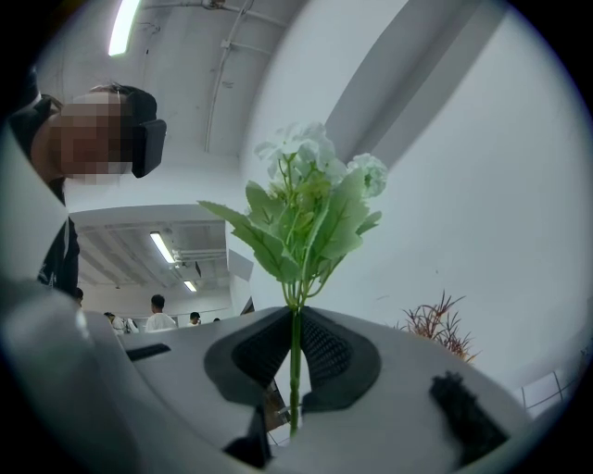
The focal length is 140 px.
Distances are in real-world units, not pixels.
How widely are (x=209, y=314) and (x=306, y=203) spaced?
5896mm

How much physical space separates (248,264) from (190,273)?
11.858 feet

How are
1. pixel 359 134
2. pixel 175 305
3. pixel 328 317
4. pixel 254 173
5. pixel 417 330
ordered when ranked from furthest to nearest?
pixel 175 305 > pixel 254 173 > pixel 359 134 > pixel 417 330 > pixel 328 317

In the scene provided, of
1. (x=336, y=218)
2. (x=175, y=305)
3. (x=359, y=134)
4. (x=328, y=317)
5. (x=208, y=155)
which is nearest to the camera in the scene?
(x=328, y=317)

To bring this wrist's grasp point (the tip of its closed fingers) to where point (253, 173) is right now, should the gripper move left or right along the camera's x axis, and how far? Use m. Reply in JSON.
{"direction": "left", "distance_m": 0.357}

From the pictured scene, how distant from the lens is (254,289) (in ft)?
3.24

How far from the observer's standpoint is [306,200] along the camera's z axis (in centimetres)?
10.8

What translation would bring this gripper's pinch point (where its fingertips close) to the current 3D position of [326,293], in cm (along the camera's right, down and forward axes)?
(12.7, 19.3, 47.6)

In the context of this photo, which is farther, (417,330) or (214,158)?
(214,158)

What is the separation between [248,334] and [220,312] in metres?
5.83

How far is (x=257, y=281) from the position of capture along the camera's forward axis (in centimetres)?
88.6

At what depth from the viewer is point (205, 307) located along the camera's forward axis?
13.937 ft

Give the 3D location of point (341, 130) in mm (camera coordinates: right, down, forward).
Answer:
(123, -316, 340)

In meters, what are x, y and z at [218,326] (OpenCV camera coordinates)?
(-0.047, 0.052, 0.067)

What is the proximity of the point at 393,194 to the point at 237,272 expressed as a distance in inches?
46.56

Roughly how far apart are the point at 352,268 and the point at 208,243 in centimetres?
345.7

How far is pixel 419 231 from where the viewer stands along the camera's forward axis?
279mm

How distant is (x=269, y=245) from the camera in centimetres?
10.7

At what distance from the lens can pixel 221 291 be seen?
15.880 feet

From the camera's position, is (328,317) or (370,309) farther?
(370,309)

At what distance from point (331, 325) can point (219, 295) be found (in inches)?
234.73

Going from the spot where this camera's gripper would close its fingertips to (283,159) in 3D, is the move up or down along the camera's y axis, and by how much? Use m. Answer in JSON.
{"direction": "up", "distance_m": 0.119}

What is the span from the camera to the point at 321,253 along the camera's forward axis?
0.11 meters

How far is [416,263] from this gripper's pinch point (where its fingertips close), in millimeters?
349

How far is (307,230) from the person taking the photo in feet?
0.35

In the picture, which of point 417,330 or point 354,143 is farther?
point 354,143

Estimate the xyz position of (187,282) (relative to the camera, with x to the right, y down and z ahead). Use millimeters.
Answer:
(-3693, 1486, 3789)
